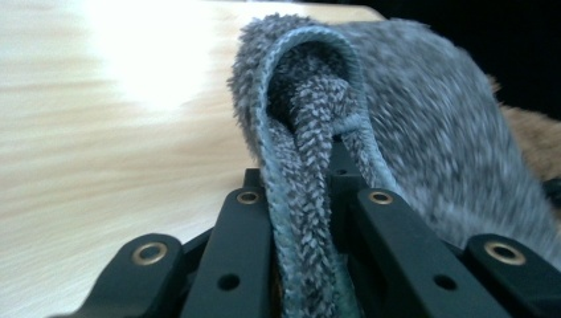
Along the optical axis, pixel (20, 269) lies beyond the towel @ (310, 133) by 7.3 centimeters.
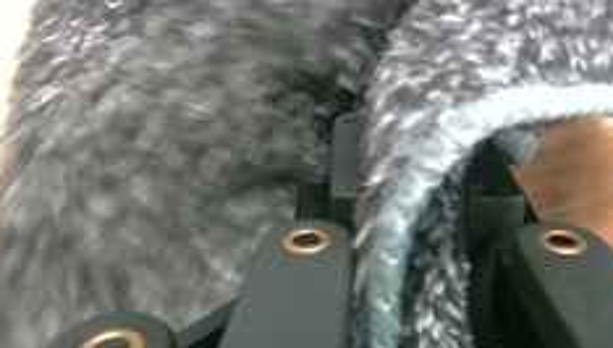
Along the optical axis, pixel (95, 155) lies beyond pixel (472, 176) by 2.1 centimeters.
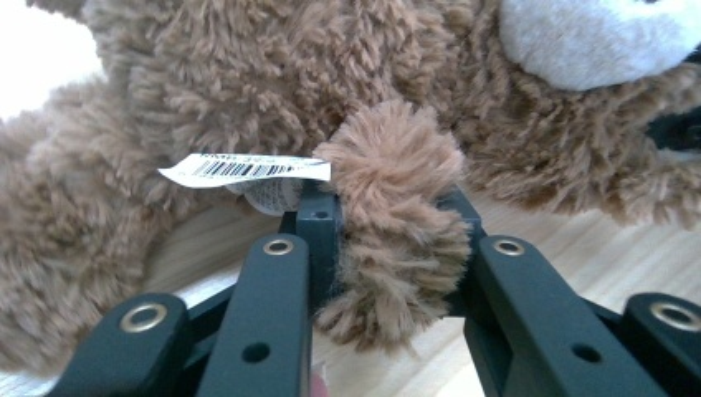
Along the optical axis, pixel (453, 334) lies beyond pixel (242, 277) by 9.7 centimeters.
